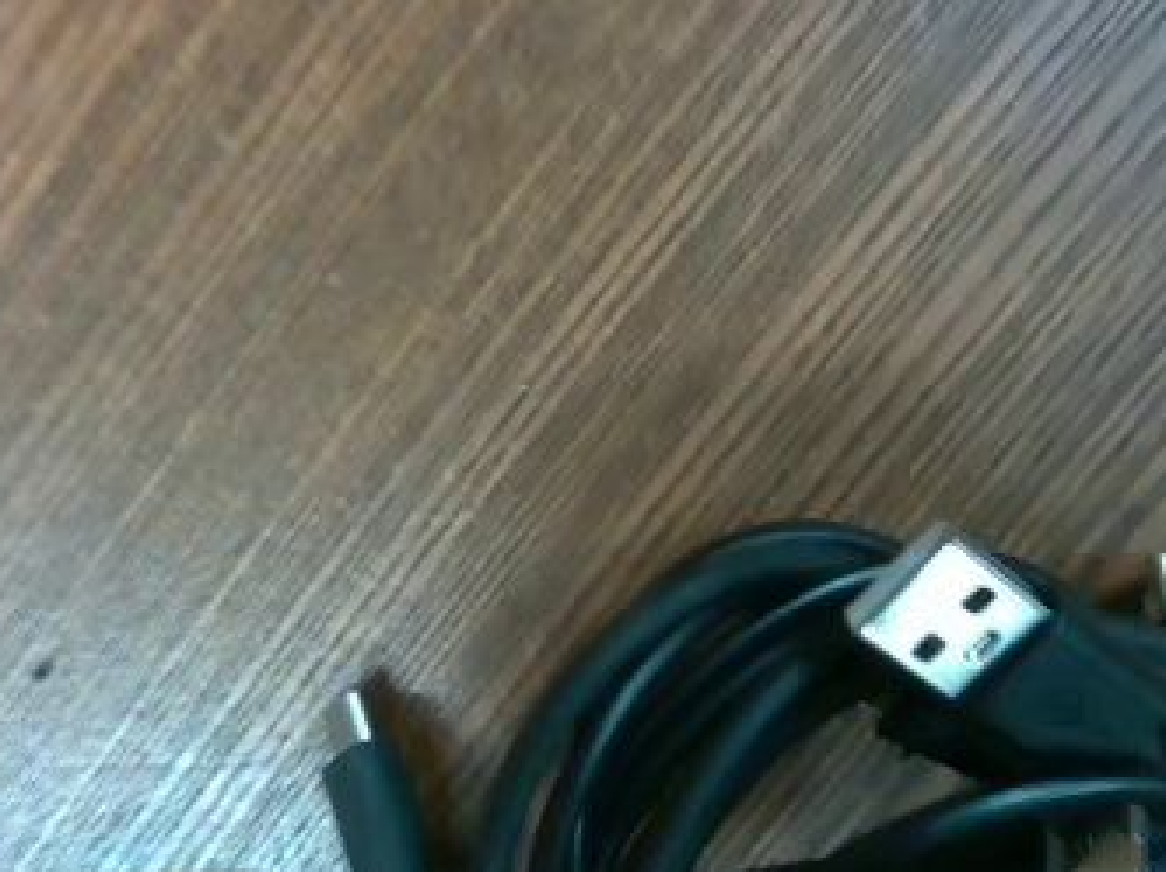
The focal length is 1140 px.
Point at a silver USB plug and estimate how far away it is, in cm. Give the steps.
Location: (943, 614)
Opposite edges: (896, 663), (995, 564)
Span in pixels = √((995 − 896)² + (663 − 564)²) = 140 px
Real span ≈ 1.3 cm
Distance from the camera = focal length × real span / span in pixels = 1140 × 1.3 / 140 = 10.6 cm
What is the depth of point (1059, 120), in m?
0.128
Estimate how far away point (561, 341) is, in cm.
13.4
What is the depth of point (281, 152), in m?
0.134
